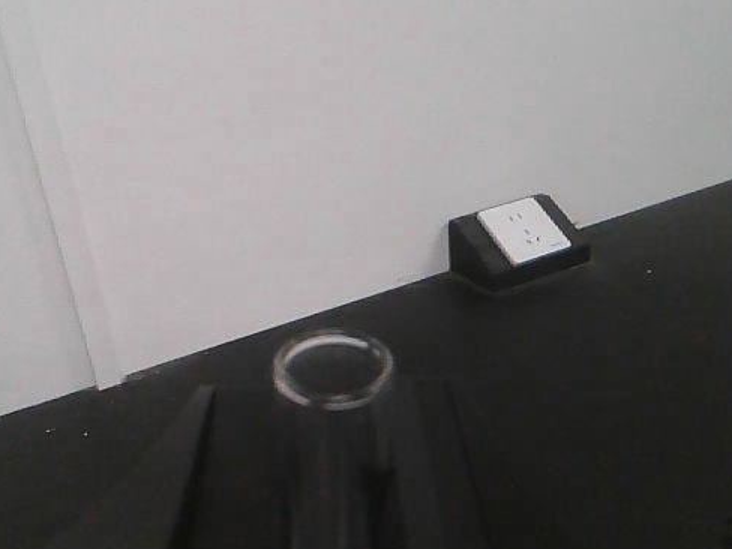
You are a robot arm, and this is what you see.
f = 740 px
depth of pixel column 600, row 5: 37 inches.
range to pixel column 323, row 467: 4 inches.
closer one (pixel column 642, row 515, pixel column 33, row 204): Pixel column 642, row 515.
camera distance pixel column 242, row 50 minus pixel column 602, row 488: 7 inches.
